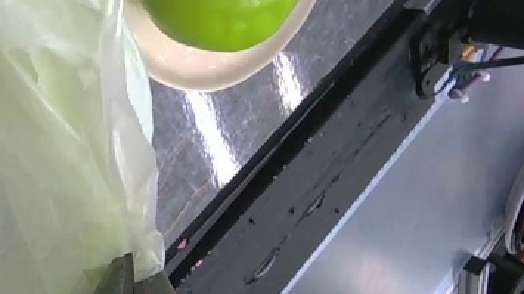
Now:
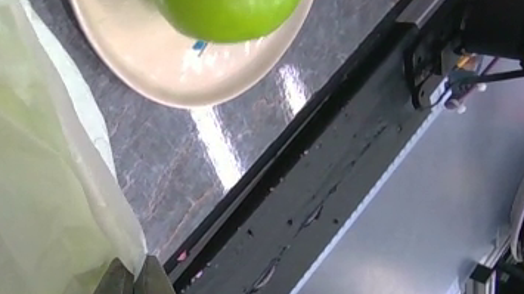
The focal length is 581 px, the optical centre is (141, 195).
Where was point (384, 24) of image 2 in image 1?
[392, 10]
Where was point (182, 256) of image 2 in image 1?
[182, 244]
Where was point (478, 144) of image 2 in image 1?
[479, 135]
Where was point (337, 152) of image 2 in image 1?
[341, 141]
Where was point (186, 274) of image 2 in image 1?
[186, 262]
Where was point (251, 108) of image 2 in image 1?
[257, 93]
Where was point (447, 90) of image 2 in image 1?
[452, 79]
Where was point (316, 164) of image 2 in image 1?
[320, 152]
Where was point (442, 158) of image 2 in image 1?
[442, 149]
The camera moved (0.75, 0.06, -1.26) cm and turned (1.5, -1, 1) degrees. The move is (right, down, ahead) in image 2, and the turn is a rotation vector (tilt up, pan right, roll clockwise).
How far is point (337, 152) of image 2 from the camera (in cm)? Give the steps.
Match in image 1: (341, 141)
Lens distortion: small
Without the rotation = (341, 141) rotated by (-1.5, 1, -1) degrees = (351, 152)
Parallax in x = 351 − 337 = 14 px
Pixels from centre = 351 − 141 = 210 px
Depth = (focal length × move right − pixels from centre × move ahead) / parallax = (581 × 0.75 − 210 × (-1.26)) / 14 = (435.75 − (-264.6)) / 14 = 700.35 / 14 = 50.0 cm
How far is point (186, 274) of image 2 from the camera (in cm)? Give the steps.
Match in image 1: (186, 262)
Lens distortion: small
Without the rotation = (186, 262) rotated by (-1.5, 1, -1) degrees = (198, 277)
Parallax in x = 198 − 186 = 12 px
Pixels from centre = 198 − 141 = 57 px
Depth = (focal length × move right − pixels from centre × move ahead) / parallax = (581 × 0.75 − 57 × (-1.26)) / 12 = (435.75 − (-71.82)) / 12 = 507.57 / 12 = 42.3 cm
